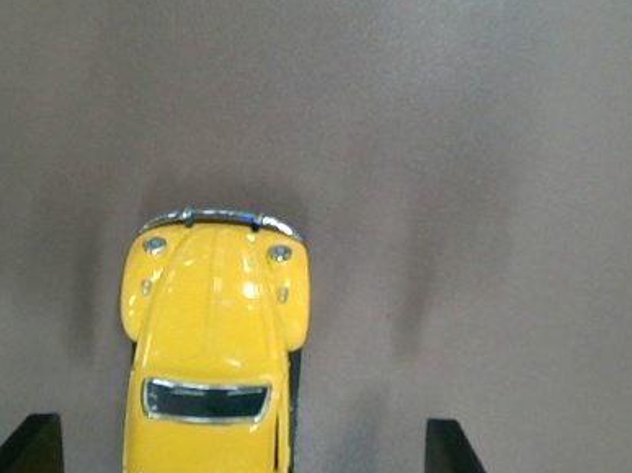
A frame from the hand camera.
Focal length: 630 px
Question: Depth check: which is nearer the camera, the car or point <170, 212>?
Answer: The car.

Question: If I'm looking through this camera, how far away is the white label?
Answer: No white label visible.

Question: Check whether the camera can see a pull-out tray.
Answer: No.

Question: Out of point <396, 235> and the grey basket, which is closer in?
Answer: Not in view.

